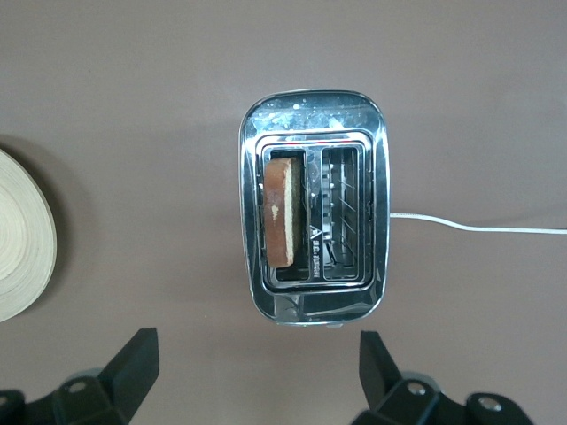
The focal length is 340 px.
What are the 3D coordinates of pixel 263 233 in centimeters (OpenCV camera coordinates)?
(-2.3, 2.0, 35.9)

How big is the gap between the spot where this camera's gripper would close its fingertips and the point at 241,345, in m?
0.448

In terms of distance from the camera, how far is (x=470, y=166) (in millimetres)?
525

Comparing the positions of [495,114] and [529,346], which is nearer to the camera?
[495,114]

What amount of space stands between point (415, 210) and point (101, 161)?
495 millimetres

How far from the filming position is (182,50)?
499 millimetres

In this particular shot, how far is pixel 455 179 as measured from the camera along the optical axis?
1.735 feet

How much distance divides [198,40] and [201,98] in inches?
3.25

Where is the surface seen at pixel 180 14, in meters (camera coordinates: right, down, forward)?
(-0.152, -0.288, 0.491)

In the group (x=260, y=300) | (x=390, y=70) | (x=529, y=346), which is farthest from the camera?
(x=529, y=346)

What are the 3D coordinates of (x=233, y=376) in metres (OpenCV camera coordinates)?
(-0.090, 0.280, 0.586)

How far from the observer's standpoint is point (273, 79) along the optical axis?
50.6cm

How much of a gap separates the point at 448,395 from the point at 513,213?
1.081 ft

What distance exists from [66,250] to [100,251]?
5.6 cm

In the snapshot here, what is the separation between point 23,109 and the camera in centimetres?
51.4

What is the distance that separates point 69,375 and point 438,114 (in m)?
0.743

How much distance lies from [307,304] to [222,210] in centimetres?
23.2

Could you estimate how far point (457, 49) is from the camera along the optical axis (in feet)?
1.630

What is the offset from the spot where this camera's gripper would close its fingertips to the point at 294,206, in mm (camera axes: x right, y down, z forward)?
(20, -67, 180)

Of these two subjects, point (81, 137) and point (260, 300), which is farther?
point (81, 137)

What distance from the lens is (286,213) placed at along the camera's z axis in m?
0.310

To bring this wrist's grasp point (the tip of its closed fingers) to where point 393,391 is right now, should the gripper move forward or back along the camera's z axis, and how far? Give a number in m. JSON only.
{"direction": "back", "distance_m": 0.058}

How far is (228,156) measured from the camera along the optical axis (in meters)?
0.525

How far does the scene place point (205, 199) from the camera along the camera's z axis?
0.536m

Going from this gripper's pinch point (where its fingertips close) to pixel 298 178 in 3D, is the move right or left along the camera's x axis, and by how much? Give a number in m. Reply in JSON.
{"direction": "right", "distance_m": 0.024}

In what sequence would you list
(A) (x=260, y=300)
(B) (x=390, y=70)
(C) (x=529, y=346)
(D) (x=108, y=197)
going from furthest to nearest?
(C) (x=529, y=346), (D) (x=108, y=197), (B) (x=390, y=70), (A) (x=260, y=300)
